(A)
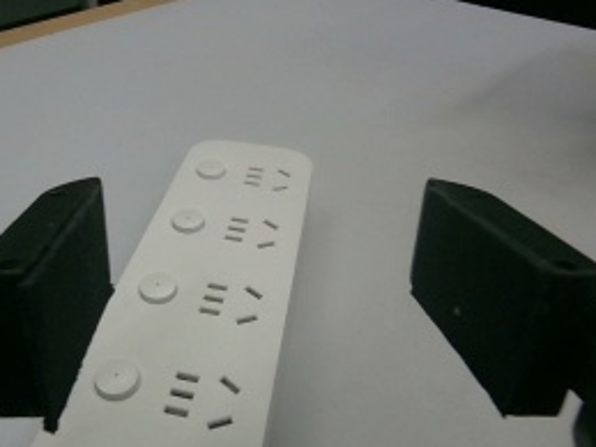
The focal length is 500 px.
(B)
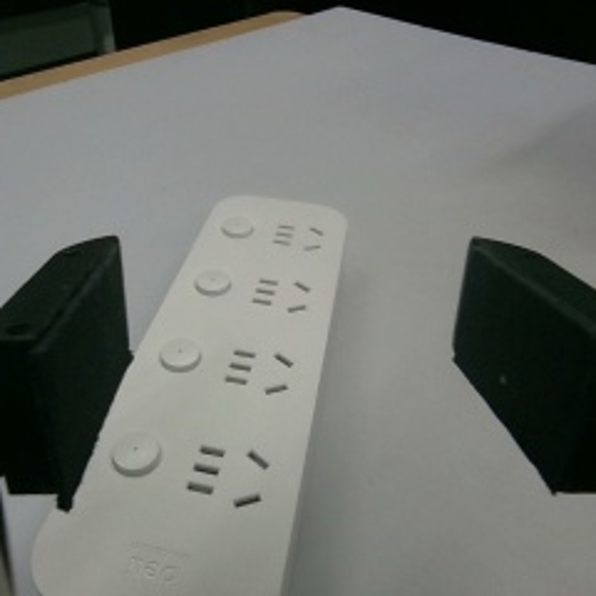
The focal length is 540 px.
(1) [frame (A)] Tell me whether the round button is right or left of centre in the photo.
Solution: Left.
